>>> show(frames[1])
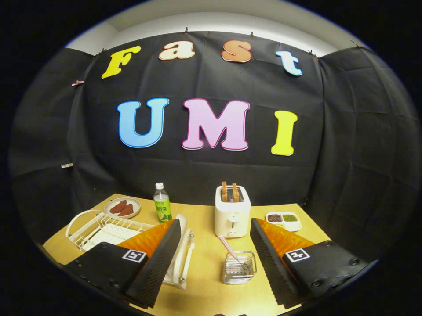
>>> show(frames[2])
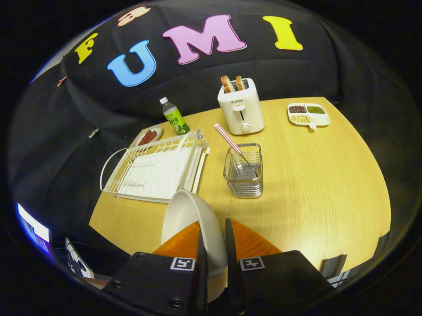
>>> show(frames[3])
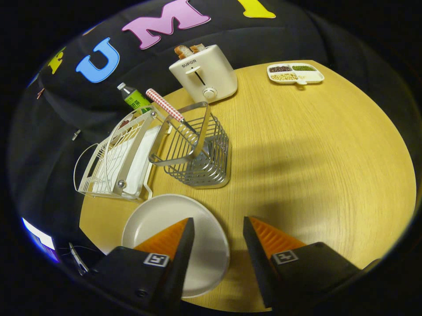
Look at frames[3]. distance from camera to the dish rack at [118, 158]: 43.1 cm.
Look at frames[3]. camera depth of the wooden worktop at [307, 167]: 15.0 cm.
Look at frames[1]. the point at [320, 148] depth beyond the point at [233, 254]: 52.6 cm.
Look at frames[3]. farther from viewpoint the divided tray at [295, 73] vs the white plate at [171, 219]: The divided tray.
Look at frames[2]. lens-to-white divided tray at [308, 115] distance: 38.5 cm.
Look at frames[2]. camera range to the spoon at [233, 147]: 31.0 cm.
